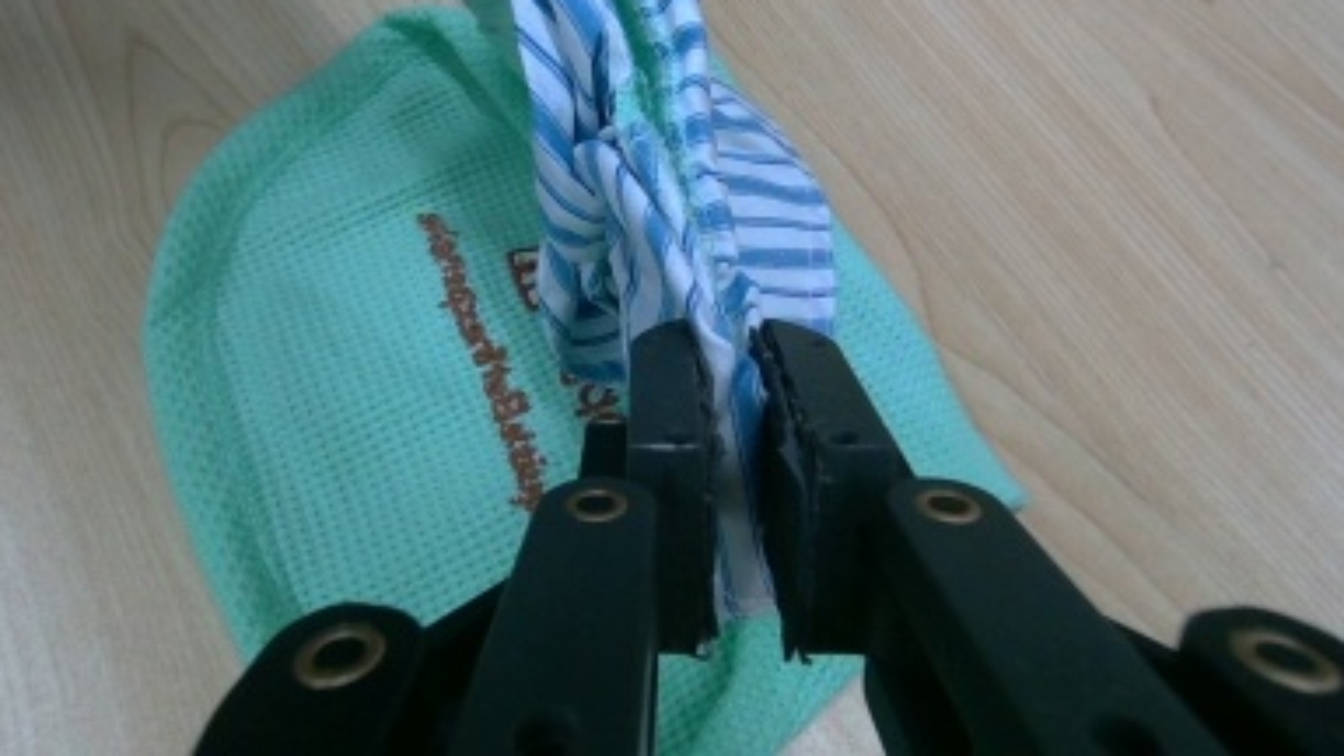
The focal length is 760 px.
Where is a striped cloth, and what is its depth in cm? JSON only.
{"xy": [684, 201], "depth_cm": 9.3}
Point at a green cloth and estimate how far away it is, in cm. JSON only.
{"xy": [341, 467], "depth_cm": 15.2}
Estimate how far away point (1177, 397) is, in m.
0.183
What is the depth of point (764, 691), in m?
0.142
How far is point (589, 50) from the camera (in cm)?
9.8
